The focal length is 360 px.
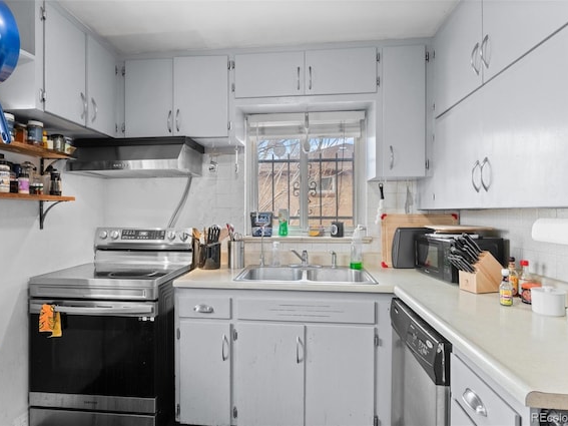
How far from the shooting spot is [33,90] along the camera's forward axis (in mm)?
1745

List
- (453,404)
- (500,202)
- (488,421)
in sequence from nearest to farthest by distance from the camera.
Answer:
(488,421), (453,404), (500,202)

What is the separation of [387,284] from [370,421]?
0.74 meters

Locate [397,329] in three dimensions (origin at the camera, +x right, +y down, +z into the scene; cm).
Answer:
(54, 56, 172)

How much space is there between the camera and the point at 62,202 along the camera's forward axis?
7.59 ft

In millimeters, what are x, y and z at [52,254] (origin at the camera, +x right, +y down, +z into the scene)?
(-1473, 261, 2233)

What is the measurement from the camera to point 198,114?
7.88ft

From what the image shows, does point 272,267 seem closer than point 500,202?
No

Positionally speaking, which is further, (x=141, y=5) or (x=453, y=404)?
(x=141, y=5)

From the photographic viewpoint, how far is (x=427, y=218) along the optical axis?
8.30 ft

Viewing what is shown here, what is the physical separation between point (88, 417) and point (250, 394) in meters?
0.92

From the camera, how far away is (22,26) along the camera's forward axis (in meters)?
1.76

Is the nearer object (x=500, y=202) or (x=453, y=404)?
(x=453, y=404)

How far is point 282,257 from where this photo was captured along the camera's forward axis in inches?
104

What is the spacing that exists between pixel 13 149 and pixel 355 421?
232 centimetres

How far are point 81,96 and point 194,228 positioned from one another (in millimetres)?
1130

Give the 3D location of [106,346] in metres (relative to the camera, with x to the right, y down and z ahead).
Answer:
(-0.98, 0.74, 1.95)

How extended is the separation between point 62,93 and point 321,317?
1874 mm

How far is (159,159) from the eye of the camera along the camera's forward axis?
2299 mm

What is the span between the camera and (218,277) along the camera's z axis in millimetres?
2153

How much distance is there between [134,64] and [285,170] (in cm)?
131

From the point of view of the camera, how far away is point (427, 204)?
239 centimetres

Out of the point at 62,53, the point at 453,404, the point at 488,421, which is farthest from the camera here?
the point at 62,53
